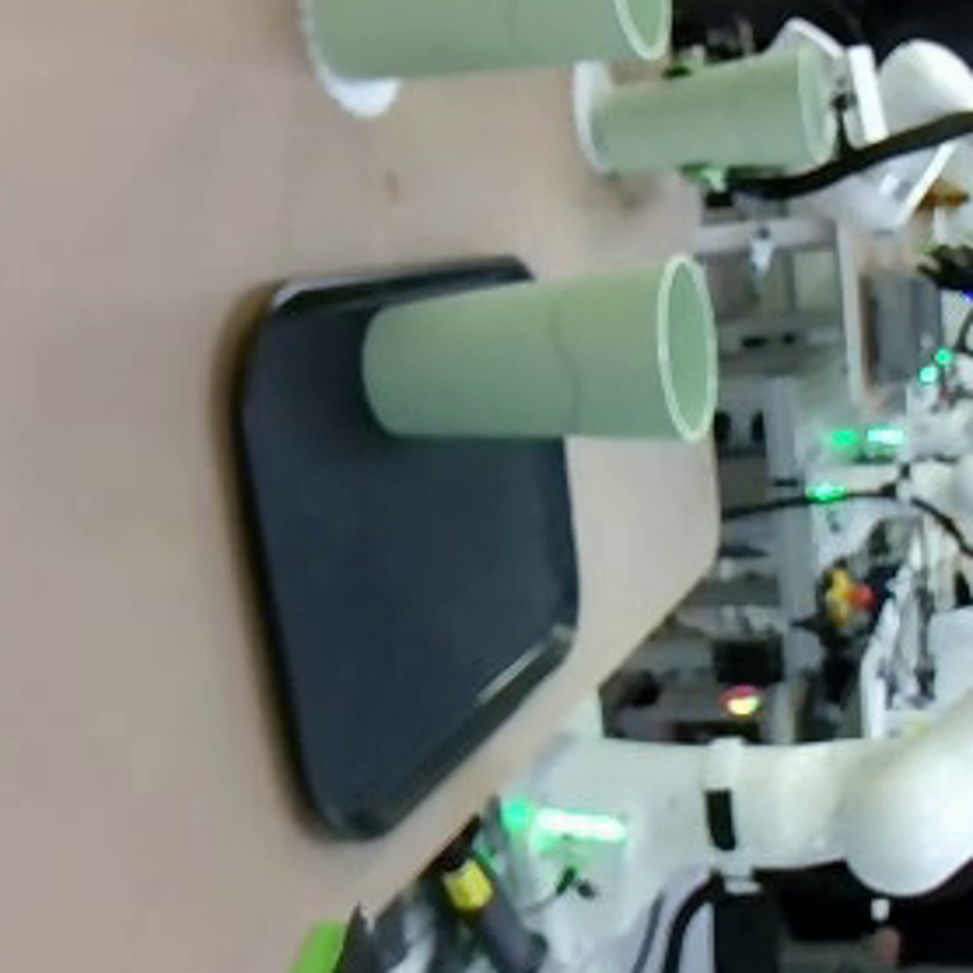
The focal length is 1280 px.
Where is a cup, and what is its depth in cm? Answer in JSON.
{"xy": [579, 355], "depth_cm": 57.4}
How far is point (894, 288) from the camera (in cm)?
244.1
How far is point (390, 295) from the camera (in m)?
0.649
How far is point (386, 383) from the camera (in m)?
0.616
